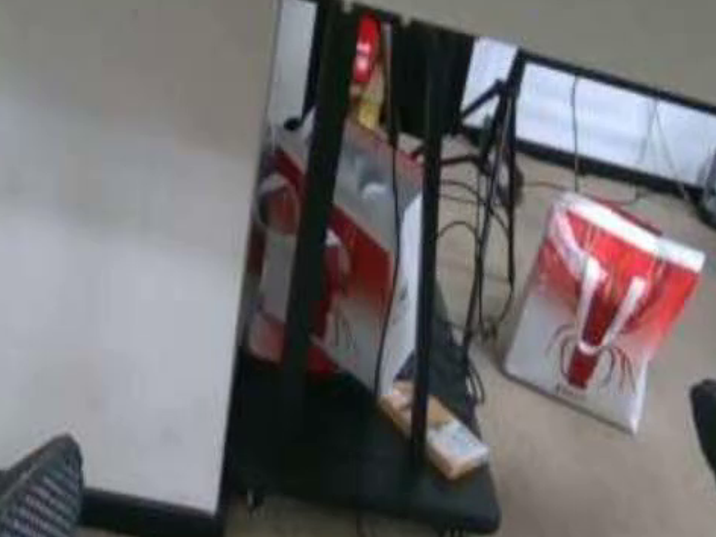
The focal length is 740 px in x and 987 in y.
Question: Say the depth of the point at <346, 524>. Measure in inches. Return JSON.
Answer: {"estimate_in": 43.7}

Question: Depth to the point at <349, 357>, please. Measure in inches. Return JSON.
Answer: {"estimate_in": 47.0}

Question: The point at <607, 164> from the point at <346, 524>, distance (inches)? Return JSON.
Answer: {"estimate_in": 89.2}

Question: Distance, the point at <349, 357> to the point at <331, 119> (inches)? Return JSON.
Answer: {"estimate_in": 13.9}

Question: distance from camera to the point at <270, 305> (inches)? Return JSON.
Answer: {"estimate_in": 49.6}

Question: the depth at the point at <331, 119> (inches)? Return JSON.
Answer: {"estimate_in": 37.0}

